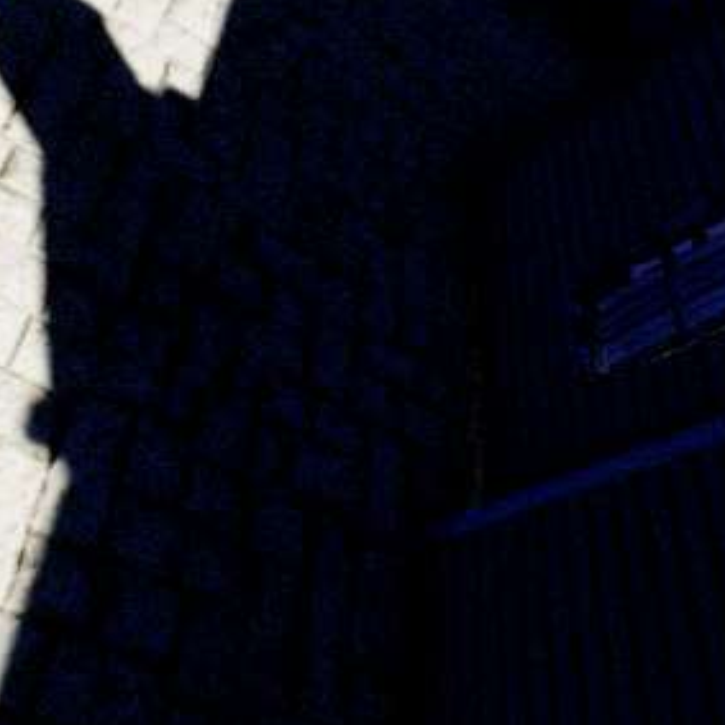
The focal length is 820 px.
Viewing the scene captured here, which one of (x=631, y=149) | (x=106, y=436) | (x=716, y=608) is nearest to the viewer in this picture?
(x=716, y=608)

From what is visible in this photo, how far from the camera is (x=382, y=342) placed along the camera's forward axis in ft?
21.2

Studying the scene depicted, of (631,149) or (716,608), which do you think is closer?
(716,608)

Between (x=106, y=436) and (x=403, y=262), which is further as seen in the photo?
(x=403, y=262)

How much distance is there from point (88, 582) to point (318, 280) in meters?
2.86

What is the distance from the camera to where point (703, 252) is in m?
6.30

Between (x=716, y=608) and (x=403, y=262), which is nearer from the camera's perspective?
(x=716, y=608)

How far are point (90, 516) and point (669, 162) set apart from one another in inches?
190

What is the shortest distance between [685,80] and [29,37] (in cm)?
504

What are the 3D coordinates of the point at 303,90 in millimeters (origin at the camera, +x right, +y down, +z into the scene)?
(-546, -2480, 7128)

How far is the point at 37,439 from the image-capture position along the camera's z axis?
4284 millimetres

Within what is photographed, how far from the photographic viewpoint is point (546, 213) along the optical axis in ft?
23.8

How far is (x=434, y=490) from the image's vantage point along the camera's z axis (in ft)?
20.2

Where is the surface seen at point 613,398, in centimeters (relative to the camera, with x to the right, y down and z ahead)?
(164, 18, 588)

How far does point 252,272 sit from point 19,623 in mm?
2771

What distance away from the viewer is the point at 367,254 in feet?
22.2

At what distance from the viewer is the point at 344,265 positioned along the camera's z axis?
6518mm

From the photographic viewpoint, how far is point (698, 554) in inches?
169

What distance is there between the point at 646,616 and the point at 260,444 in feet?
7.47

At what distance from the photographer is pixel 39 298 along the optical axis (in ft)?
15.0

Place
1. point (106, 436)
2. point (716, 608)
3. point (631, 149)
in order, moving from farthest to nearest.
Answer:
point (631, 149) → point (106, 436) → point (716, 608)

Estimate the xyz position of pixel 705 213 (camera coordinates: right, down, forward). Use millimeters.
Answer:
(2321, -1072, 5880)

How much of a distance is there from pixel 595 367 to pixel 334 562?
235cm
